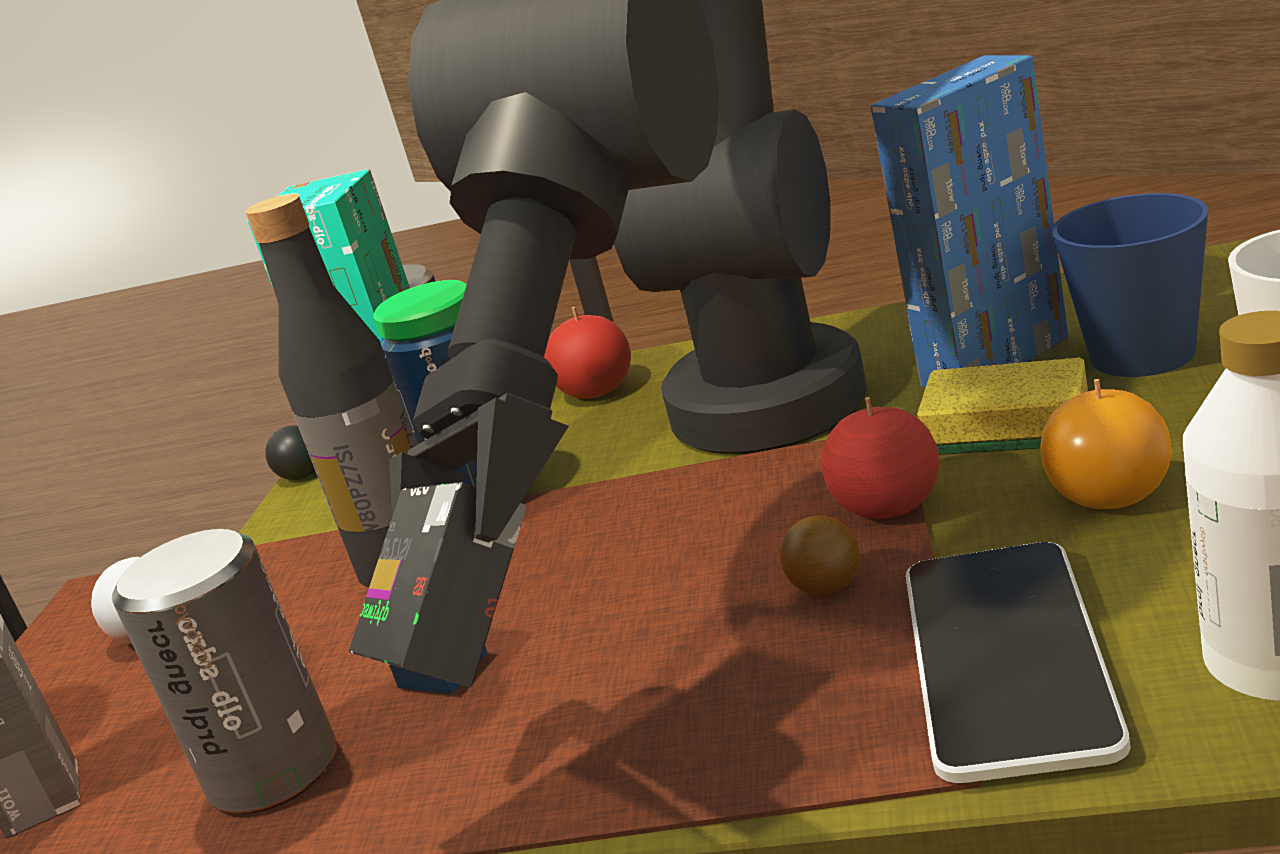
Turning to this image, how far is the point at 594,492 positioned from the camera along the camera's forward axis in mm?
864

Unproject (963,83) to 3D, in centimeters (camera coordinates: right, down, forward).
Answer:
(18.9, -20.0, 80.6)

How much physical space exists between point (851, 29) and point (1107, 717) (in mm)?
4049

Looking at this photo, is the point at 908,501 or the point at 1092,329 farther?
the point at 1092,329

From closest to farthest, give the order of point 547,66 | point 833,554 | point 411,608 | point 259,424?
point 411,608 < point 547,66 < point 833,554 < point 259,424

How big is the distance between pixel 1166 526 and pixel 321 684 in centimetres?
44.3

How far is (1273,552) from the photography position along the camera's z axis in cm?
52.4

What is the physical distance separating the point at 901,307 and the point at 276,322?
4.006 metres

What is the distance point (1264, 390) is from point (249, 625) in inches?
17.04

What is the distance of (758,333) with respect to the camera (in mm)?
855

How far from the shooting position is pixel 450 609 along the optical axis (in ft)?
1.713

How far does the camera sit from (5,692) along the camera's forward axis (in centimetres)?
66.0

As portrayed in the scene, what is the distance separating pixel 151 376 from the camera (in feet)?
14.896

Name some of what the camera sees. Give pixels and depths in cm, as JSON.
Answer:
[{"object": "ball", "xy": [819, 555], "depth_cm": 67.4}, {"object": "phone", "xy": [1011, 666], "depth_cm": 59.6}]

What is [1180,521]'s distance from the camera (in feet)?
2.240

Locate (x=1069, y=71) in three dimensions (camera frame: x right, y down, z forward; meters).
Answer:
(1.221, -1.011, 3.927)

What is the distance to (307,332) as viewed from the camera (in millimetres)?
758
